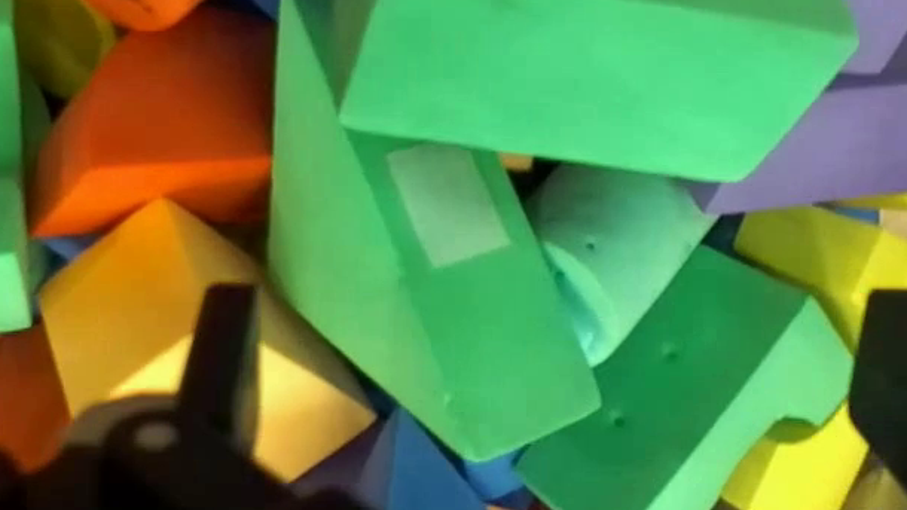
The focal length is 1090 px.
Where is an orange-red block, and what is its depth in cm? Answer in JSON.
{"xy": [164, 130], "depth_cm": 24.7}
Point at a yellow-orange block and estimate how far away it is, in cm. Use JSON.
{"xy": [125, 293], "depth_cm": 24.9}
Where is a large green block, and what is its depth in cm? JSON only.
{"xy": [594, 14], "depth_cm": 16.7}
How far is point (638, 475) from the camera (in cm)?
26.5
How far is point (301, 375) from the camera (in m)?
0.261
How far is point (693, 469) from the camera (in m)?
0.263
